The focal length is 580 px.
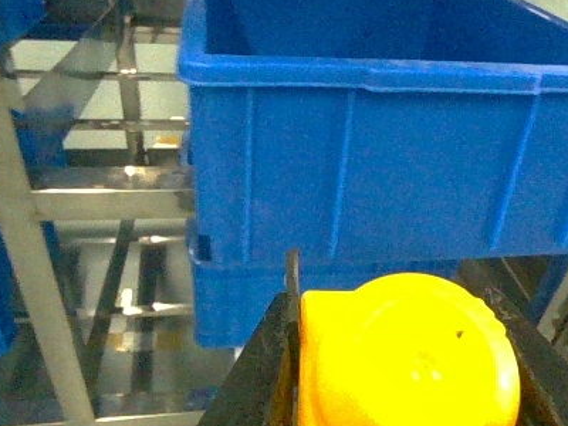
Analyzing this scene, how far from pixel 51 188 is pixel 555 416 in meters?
0.562

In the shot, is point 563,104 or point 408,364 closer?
point 408,364

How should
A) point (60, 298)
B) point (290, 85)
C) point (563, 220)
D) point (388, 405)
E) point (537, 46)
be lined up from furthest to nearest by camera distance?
point (60, 298) > point (537, 46) > point (563, 220) > point (290, 85) > point (388, 405)

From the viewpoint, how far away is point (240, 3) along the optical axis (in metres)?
0.791

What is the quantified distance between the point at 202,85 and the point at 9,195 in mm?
285

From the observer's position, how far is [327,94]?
37.4 cm

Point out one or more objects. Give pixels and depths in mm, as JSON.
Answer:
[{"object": "yellow block", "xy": [412, 395], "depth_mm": 67}, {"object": "large open blue bin", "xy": [419, 138], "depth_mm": 400}]

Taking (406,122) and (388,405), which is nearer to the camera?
(388,405)

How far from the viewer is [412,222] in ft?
1.462

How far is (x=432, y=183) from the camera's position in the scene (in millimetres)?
425

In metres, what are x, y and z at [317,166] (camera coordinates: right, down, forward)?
(0.024, -0.033, 0.406)

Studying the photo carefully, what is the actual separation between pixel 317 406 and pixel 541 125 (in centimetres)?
39.0

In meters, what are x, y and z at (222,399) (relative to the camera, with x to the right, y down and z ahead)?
(-0.007, 0.023, 0.072)

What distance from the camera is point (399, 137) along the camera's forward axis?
0.397 m

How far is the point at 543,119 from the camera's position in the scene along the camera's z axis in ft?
1.322

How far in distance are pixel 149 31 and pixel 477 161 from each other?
96.0cm

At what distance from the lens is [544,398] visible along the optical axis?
67 millimetres

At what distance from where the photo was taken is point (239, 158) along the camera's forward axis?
39.7 centimetres
